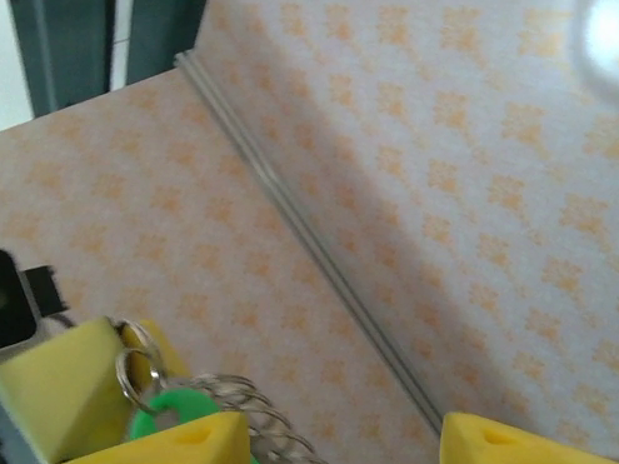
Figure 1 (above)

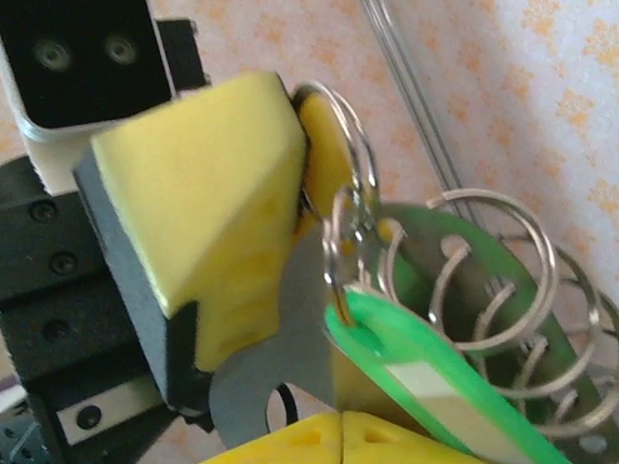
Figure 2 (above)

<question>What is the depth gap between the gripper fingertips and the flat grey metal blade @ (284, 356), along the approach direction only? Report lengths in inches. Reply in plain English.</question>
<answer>The forward distance from the fingertips along the gripper's pointing direction to the flat grey metal blade @ (284, 356) is 0.5 in.</answer>
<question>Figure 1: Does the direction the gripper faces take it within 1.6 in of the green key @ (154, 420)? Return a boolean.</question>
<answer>false</answer>
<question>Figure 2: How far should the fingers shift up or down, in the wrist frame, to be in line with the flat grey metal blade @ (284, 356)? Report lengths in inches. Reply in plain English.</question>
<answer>Aligning the fingers with the flat grey metal blade @ (284, 356), as seen in the wrist camera, takes a vertical move of 0.3 in up.</answer>
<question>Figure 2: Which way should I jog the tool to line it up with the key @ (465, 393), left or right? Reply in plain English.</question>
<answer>Relative to the end effector, the key @ (465, 393) falls on the right.</answer>
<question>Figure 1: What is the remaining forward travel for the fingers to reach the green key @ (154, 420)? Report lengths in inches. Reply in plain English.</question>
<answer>For the fingertips to be even with the green key @ (154, 420), the arm must advance 1.2 in.</answer>
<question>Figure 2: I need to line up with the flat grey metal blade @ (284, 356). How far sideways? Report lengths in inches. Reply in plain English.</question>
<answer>In the left-right direction, the flat grey metal blade @ (284, 356) is displaced from the claw by 0.5 in to the left.</answer>
